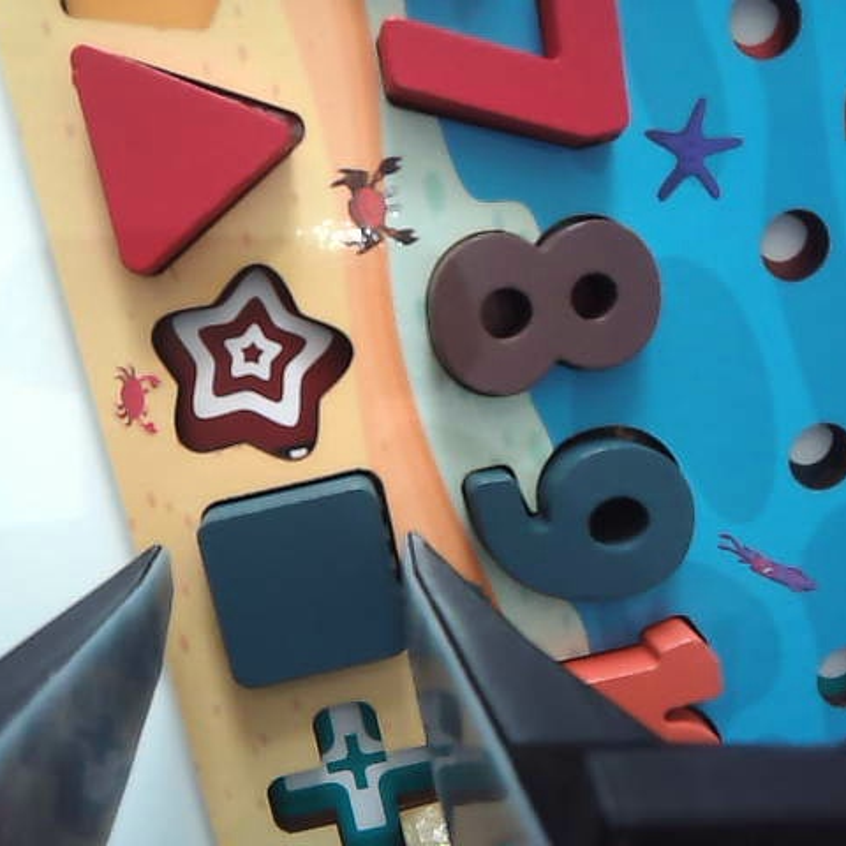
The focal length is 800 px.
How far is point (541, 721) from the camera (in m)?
0.067
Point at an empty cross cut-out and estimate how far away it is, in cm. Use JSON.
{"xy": [358, 776], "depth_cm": 15.7}
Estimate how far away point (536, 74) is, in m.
0.127
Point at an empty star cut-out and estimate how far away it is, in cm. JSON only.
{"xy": [254, 362], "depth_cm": 14.4}
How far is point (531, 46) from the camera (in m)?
0.133
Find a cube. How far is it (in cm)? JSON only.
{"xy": [300, 575], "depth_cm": 13.9}
